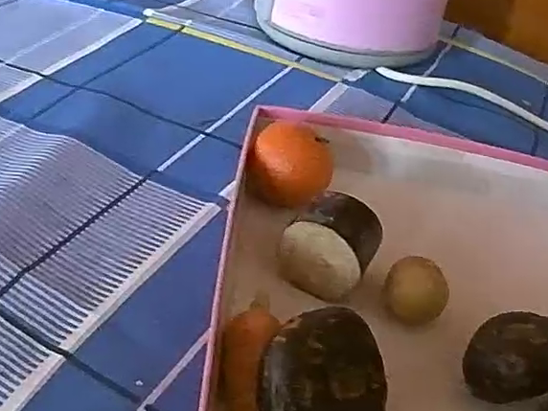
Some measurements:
Q1. Work out the camera-relative left/right, up/down and forward/back move that takes the orange located at (291,163) to the spot where the carrot located at (248,393) is.
[A] left 14 mm, up 90 mm, back 67 mm
[B] left 14 mm, down 90 mm, back 67 mm
A1. B

Q2. Is the orange located at (291,163) under 25 mm wide?
[A] Yes
[B] No
A2. B

